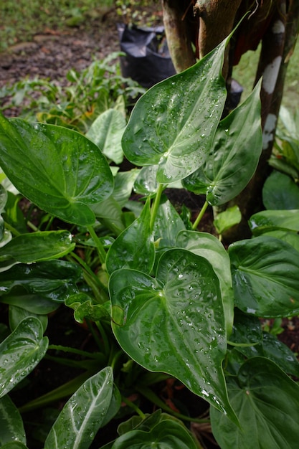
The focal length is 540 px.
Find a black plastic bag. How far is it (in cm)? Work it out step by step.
Position in the image: (145, 54)
Edge pixels: (127, 25), (158, 81)
Size in pixels = sqrt((158 - 127)^2 + (81 - 25)^2) = 64 px
Physical size ≈ 28.0 cm
Depth = focal length * physical size / size in pixels = 540 * 28.0 / 64 = 236.2 cm
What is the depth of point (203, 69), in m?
1.17
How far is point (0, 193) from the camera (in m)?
1.28
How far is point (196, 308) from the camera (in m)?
1.09
